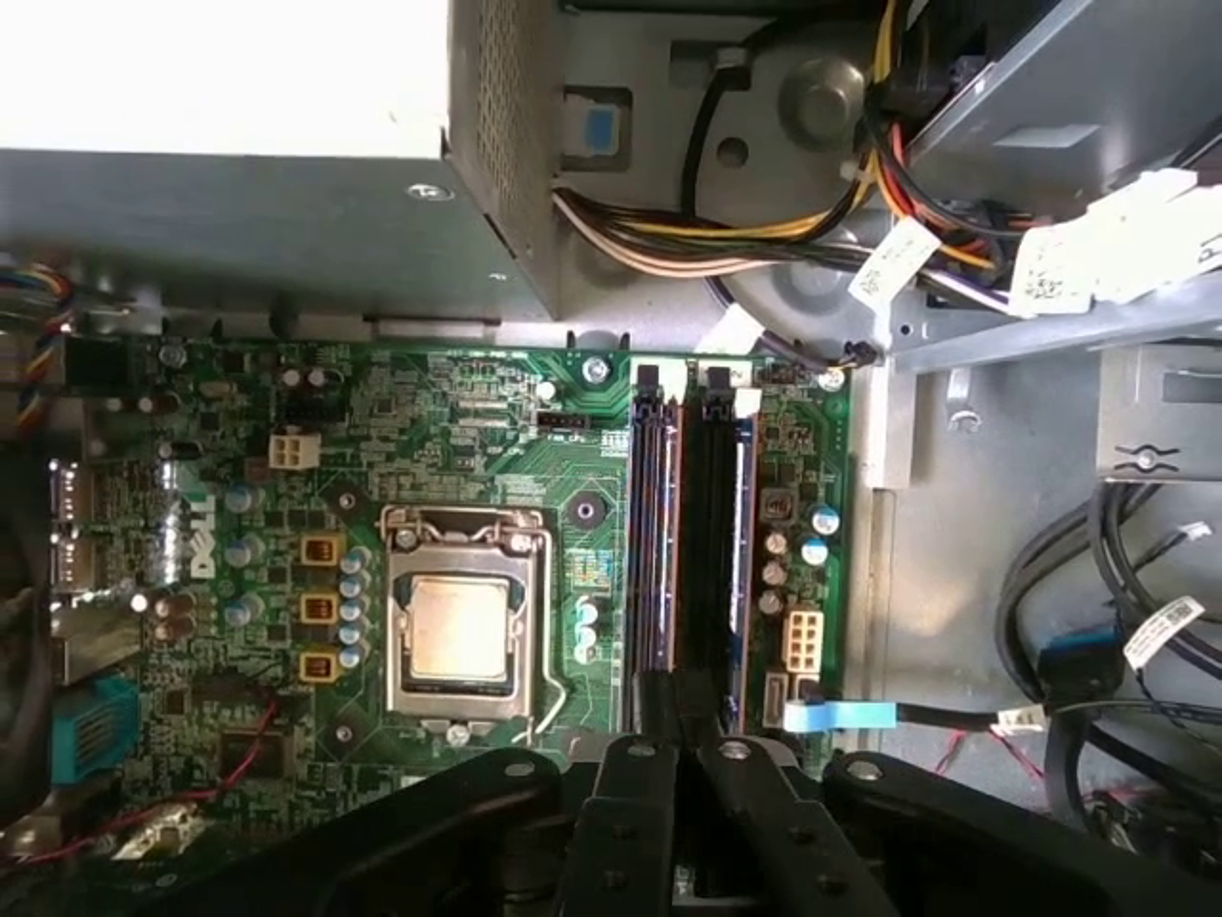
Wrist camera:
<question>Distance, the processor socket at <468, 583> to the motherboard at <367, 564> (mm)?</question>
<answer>33 mm</answer>
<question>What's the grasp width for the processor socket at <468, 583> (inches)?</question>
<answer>1.9 in</answer>
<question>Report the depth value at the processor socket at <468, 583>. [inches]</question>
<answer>9.2 in</answer>
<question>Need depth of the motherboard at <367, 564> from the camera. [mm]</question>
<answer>237 mm</answer>
